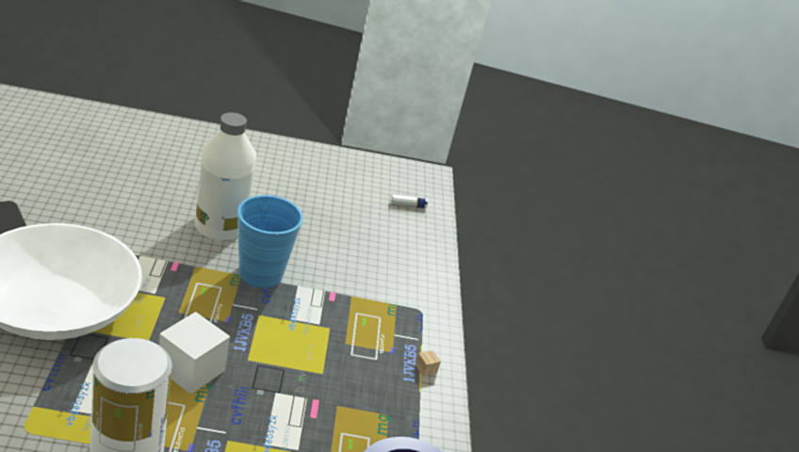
Which of the cup at (264,247) and the battery at (409,201) is at the front, depth-wise?
The cup.
what is distance of the cube at (428,363) to the camera
Measure in metres.
Approximately 1.056 m.
The bowl at (63,281) — depth? Measure in metres.
Approximately 1.061 m.
If I'm looking through this camera, how far away is the spot at pixel (169,197)? Measure in metres.
Approximately 1.234 m.
For the spot at pixel (6,5) and the spot at pixel (474,214), which is farther from the camera?
The spot at pixel (6,5).
Does the spot at pixel (47,252) sit beyond the 2 m mark from the camera? Yes or no?
No.
